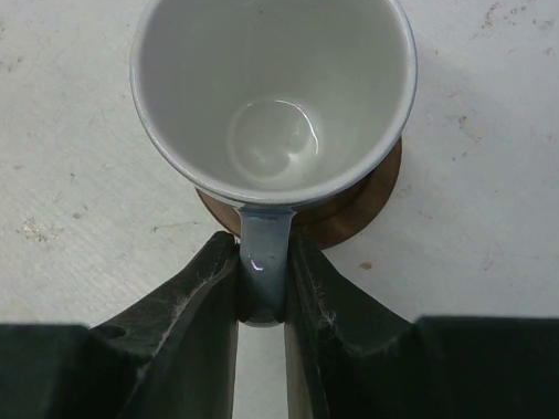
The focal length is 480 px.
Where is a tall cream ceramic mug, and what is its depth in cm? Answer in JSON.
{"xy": [275, 55], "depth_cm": 14.7}
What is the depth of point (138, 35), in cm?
11.6
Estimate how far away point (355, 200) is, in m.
0.198
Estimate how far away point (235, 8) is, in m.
0.133
